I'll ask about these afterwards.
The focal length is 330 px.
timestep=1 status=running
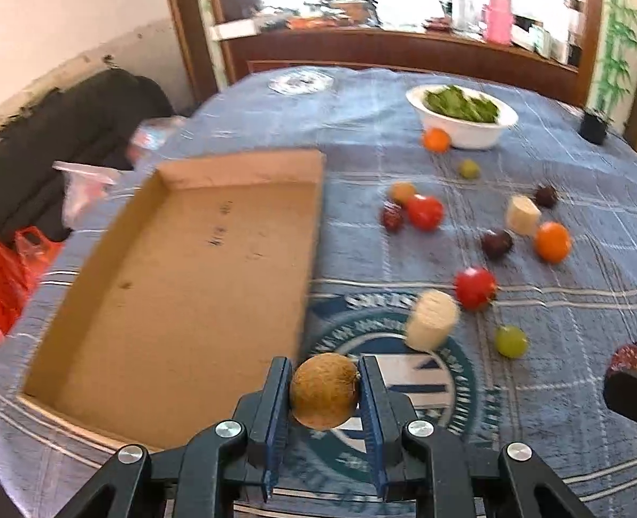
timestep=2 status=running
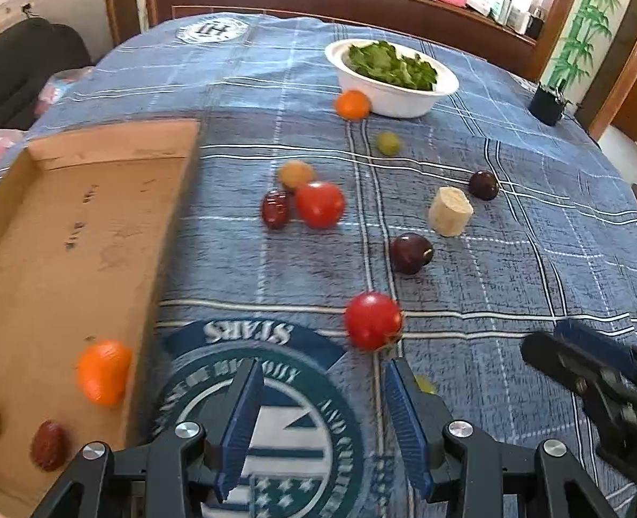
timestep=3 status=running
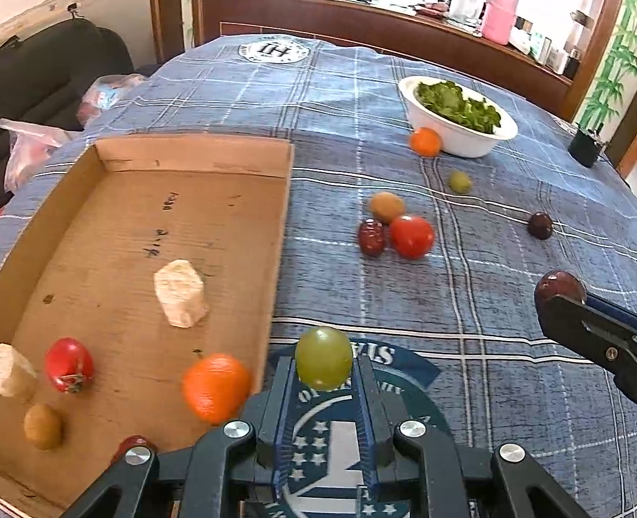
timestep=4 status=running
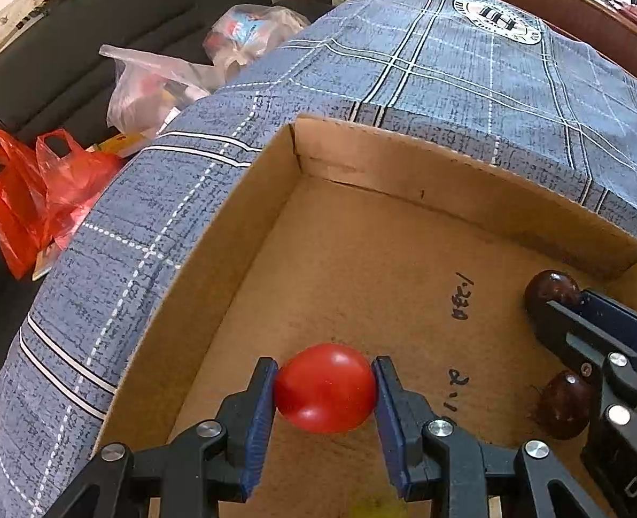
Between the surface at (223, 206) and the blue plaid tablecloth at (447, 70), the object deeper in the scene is the blue plaid tablecloth at (447, 70).
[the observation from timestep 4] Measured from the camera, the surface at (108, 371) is 13 cm away.
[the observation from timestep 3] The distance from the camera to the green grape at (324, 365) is 11 cm.
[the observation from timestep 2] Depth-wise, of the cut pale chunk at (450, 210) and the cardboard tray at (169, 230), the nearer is the cardboard tray.
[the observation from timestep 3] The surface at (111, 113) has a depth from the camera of 35 cm.
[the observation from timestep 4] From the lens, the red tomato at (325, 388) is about 10 cm away.
